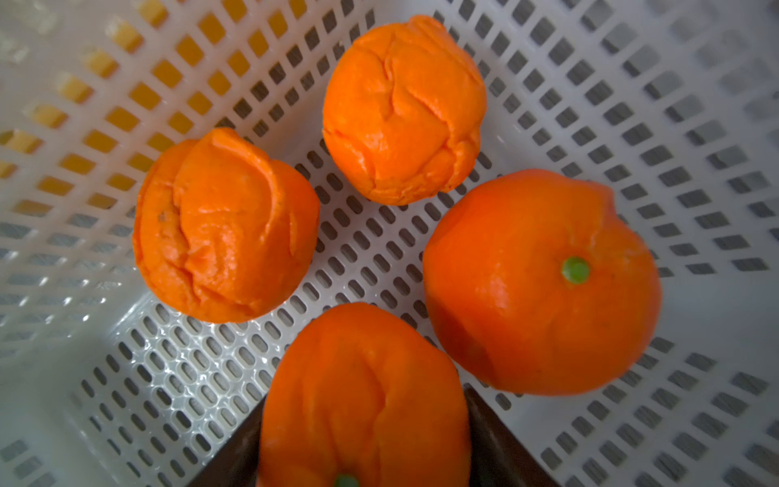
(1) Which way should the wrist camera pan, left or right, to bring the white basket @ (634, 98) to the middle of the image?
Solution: right
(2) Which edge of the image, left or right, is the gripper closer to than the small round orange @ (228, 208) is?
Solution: right
